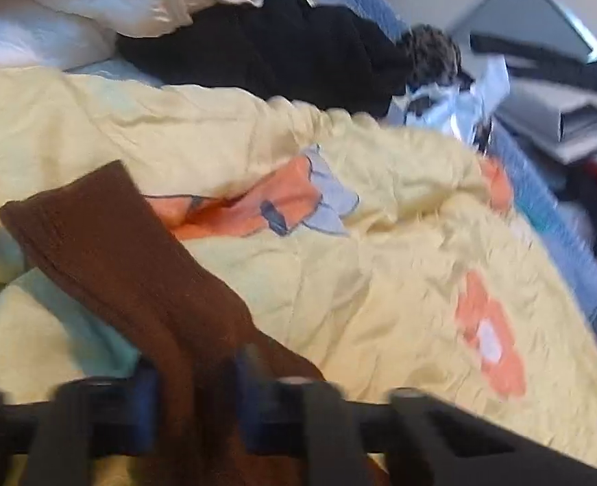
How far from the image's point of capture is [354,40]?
0.433 m

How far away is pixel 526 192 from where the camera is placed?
80.0 centimetres

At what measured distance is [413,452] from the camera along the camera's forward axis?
7.9 centimetres

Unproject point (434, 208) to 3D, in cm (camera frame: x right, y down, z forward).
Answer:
(10.1, -2.5, 37.0)

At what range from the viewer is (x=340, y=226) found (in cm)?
26.7

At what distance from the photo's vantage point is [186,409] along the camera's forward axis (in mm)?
125

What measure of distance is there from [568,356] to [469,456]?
0.449 meters

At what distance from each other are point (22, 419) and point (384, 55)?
1.507 feet

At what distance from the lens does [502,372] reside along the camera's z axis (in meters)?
0.329

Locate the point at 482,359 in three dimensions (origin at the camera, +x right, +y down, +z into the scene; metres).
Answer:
(0.123, 0.075, 0.317)

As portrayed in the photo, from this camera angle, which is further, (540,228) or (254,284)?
(540,228)

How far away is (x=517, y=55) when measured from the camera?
1.835 meters

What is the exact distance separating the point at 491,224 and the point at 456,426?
40.3 cm

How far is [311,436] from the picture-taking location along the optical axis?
0.081m

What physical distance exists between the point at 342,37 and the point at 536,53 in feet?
5.727

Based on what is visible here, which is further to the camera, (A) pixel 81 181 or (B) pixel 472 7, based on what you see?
(B) pixel 472 7

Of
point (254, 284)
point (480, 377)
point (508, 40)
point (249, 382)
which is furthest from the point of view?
point (508, 40)

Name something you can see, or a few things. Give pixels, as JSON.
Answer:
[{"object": "brown sleeve", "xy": [128, 251]}]
